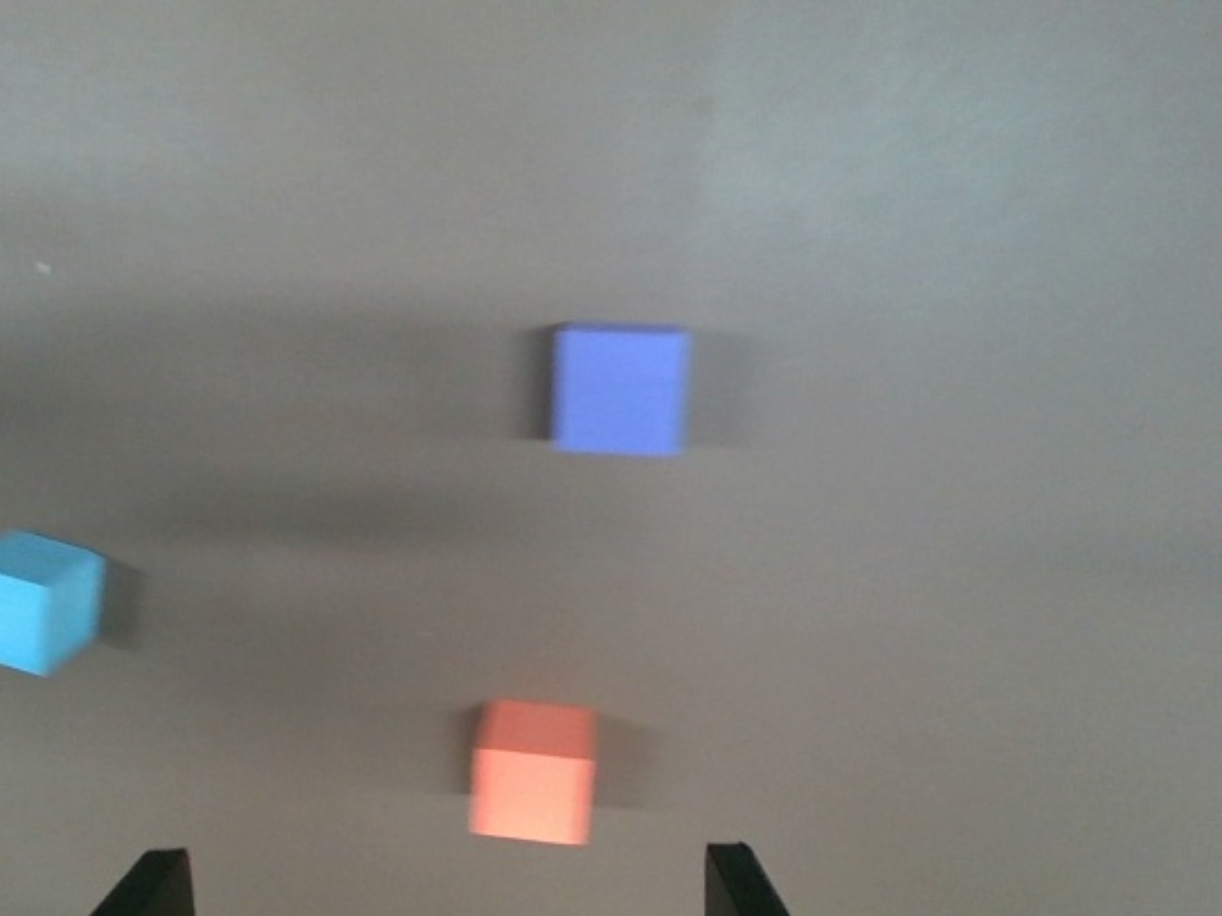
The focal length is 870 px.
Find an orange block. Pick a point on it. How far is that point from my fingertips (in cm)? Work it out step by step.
Where the fingertips would meet: pixel (450, 860), depth ≈ 16.4 cm
Orange block: pixel (534, 770), depth ≈ 51.3 cm
Ahead = object depth − fingertip depth = 51.3 − 16.4 = 34.9 cm
Right of the fingertips ≈ 2.7 cm
Down from the fingertips ≈ 7.4 cm
Straight-line distance = √(ahead² + right² + down²) = √(34.9² + 2.7² + 7.4²) = 35.8 cm
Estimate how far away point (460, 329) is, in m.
0.489
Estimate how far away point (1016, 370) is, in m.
0.458
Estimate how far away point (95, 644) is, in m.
0.594
